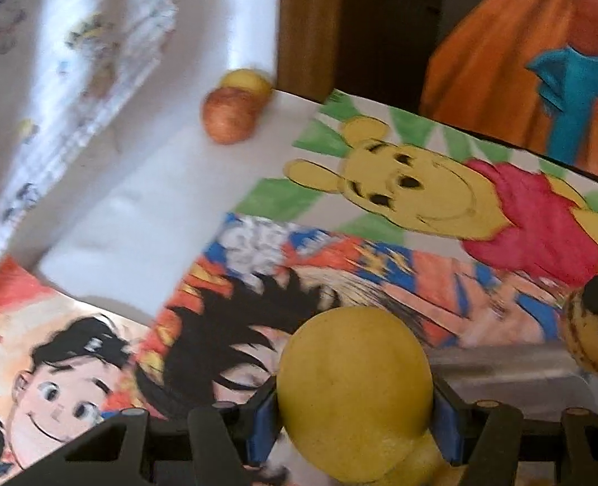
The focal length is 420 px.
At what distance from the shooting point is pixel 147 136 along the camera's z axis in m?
0.413

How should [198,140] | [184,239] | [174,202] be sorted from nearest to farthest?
[184,239]
[174,202]
[198,140]

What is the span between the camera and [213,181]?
390 millimetres

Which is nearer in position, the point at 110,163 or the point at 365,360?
the point at 365,360

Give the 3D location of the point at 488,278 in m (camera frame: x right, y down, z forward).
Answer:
(0.138, 0.024, 0.280)

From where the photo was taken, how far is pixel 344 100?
49.4 centimetres

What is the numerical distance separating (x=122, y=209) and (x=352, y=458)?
319mm

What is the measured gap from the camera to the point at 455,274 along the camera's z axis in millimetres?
286

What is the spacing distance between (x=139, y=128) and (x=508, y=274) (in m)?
0.371

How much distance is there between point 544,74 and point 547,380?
1.810 ft

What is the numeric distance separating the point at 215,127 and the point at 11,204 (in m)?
0.227

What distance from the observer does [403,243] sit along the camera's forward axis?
322mm

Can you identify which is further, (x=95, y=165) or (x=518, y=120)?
(x=518, y=120)

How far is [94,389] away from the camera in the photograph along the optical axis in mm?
229

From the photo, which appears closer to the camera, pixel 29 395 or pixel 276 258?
pixel 29 395

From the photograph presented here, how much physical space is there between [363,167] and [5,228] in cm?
33.0

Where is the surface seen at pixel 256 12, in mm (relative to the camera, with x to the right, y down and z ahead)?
(-61, -287, 458)

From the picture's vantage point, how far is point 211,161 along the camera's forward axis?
0.414 meters

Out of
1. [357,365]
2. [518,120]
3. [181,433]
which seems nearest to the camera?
[181,433]

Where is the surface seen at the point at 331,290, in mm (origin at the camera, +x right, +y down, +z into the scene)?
(23, 33, 292)

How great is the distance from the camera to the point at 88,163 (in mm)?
344

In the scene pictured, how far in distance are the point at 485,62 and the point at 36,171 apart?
0.640 metres

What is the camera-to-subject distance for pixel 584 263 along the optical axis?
12.72 inches
